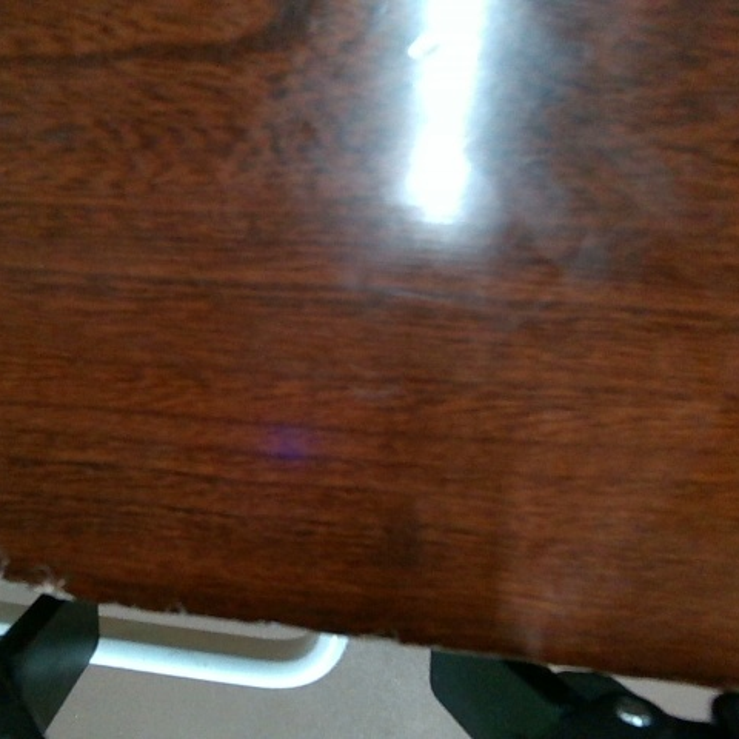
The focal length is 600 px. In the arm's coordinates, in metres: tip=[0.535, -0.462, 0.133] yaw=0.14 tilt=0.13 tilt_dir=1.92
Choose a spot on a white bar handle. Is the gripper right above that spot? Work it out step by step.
White bar handle: at (196, 661)
Spot straight below the gripper: (272, 601)
Offset right in the image ≈ -0.018 m
Offset up in the image ≈ -0.011 m
Image right, in the arm's axes = (cos(yaw), sin(yaw)) = (cos(0.14), sin(0.14)) = (0.990, 0.140)
Image up, in the arm's axes = (-sin(yaw), cos(yaw)) = (-0.140, 0.990)
Move = offset right × image right + offset up × image up = -0.018 × (0.990, 0.140) + (-0.011) × (-0.140, 0.990) = (-0.016, -0.013) m
New position = tip + move = (0.535, -0.462) + (-0.016, -0.013) = (0.519, -0.475) m
Length of the move = √((-0.016)² + (-0.013)²) = 0.021 m
Lined up (within 0.02 m)? 0.021 ≥ 0.02, so no
